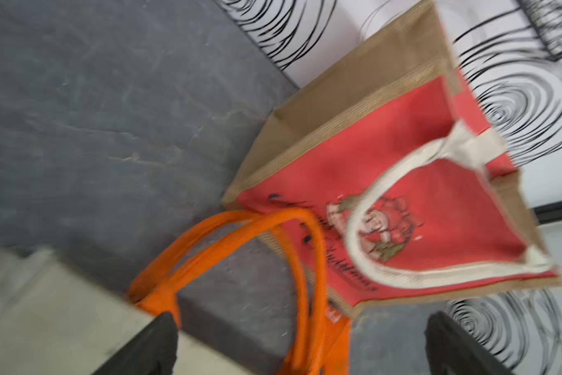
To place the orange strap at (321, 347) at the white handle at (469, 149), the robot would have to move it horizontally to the right in the image.
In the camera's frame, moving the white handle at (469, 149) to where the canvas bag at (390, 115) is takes 1.9 inches left, 1.0 inches up and 0.7 inches forward.
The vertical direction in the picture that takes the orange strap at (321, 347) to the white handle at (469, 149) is up.
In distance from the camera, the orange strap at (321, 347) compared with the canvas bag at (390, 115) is farther.
